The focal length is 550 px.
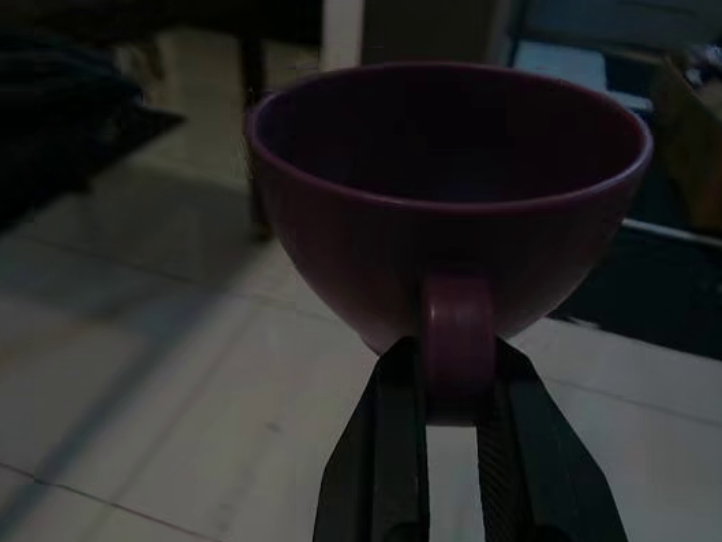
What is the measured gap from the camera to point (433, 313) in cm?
8.8

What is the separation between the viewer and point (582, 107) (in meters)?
0.143

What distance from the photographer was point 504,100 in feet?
0.530

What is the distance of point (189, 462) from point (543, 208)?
95.7 centimetres

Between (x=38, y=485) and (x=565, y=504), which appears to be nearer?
(x=565, y=504)

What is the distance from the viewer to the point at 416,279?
9.8 centimetres

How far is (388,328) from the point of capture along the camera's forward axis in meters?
0.117

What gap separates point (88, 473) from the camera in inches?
35.75

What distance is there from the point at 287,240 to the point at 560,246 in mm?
56

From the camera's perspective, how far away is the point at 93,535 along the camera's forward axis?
2.742 feet

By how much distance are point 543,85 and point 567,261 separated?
0.231 feet

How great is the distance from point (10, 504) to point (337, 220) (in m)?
1.004

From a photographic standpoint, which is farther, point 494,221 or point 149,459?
point 149,459

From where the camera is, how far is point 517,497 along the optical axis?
0.226ft

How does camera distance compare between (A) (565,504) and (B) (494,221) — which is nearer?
(A) (565,504)

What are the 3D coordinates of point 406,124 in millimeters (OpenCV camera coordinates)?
(14, -44, 169)

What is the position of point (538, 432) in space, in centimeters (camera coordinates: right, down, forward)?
(2.4, 2.2, 7.5)
